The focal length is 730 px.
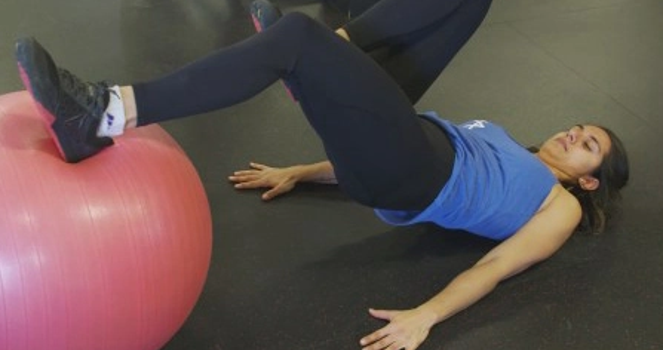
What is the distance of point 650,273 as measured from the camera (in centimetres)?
187

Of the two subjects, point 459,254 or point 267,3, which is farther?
point 459,254

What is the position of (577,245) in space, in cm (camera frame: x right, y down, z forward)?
(66, 19, 193)

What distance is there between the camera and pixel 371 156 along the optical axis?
4.77ft

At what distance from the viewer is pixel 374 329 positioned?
162cm

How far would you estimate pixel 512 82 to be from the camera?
8.68ft

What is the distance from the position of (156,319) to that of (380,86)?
1.96 feet

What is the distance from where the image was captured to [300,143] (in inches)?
86.4

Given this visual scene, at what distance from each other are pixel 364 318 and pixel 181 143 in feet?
2.69

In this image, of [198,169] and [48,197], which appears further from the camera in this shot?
[198,169]

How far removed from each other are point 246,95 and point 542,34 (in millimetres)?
2034

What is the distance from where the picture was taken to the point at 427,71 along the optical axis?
1784mm

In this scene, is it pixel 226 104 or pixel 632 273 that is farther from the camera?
pixel 632 273

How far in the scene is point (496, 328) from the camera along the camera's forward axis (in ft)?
5.46

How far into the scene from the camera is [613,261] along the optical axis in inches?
74.5

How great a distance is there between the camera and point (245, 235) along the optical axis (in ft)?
6.02

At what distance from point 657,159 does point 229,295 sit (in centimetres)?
147

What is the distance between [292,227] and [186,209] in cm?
64

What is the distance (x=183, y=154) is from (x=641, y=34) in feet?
8.06

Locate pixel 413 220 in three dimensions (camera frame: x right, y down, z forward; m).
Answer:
(0.19, 0.10, 1.66)

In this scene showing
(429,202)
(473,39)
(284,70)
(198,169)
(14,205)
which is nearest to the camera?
(14,205)

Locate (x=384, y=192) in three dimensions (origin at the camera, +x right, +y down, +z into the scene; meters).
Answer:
(0.11, 0.04, 1.53)

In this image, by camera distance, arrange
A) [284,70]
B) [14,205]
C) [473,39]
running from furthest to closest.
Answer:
[473,39], [284,70], [14,205]
